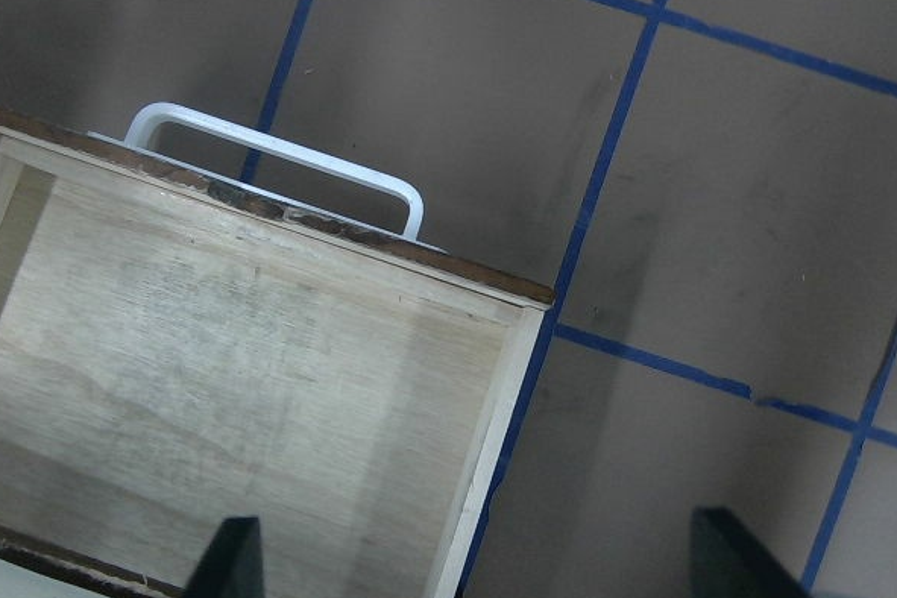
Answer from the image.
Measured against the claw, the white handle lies left.
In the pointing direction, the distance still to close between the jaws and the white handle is 0.238 metres.
